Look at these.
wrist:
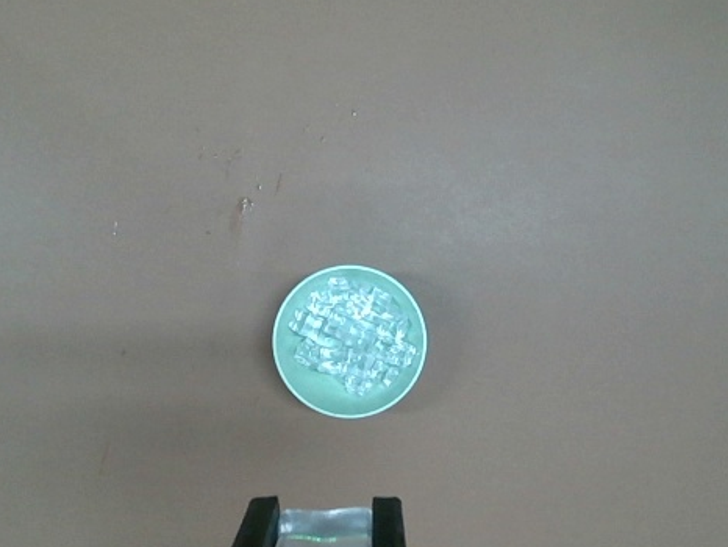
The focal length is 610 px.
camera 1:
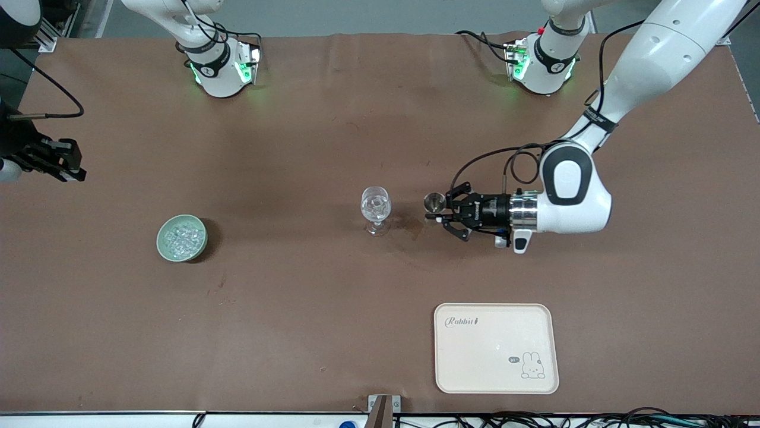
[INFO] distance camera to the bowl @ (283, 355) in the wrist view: 54.9 centimeters
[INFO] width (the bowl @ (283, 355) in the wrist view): 13.9 centimeters
